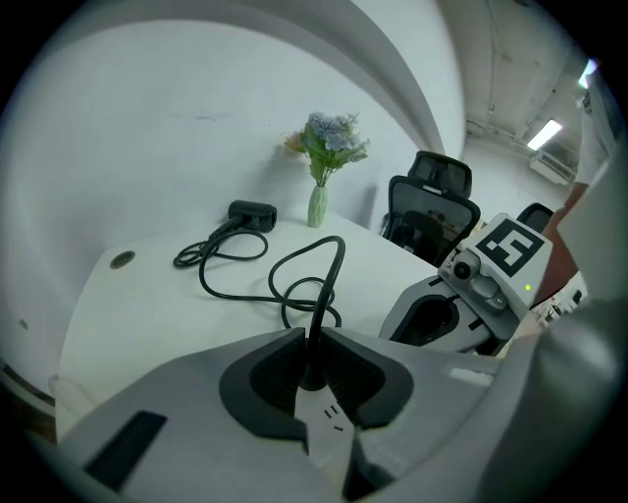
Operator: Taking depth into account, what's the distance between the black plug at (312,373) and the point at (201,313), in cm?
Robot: My estimate is 16.8 cm.
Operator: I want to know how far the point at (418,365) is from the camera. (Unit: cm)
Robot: The point at (418,365) sits about 4.3 cm away.
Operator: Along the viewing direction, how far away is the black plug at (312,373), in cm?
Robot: 9.4 cm.
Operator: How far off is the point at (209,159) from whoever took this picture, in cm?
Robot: The camera is 30.4 cm from the point at (209,159).
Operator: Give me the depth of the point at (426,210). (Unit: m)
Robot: I'd say 0.682 m.
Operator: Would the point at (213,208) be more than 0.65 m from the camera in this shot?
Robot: No.
